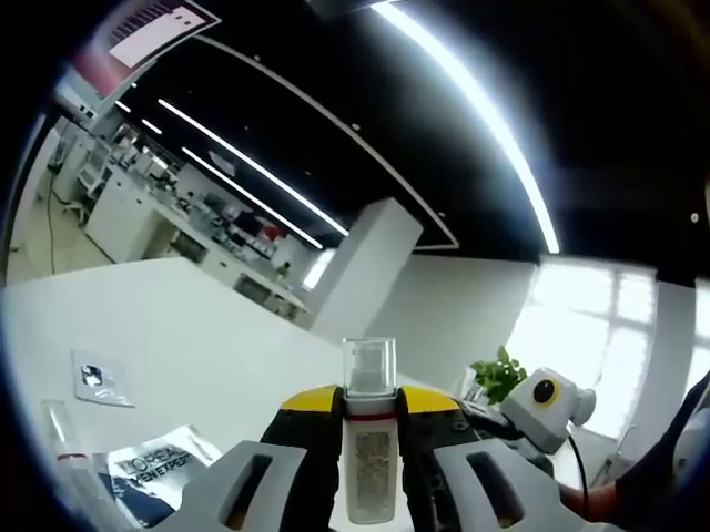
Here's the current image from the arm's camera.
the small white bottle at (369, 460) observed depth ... 0.10 m
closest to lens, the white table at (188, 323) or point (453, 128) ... the white table at (188, 323)
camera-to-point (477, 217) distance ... 2.75 m
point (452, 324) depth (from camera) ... 3.04 m
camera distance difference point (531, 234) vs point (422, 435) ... 2.30 m
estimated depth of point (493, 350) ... 2.38 m
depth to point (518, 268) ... 2.65 m
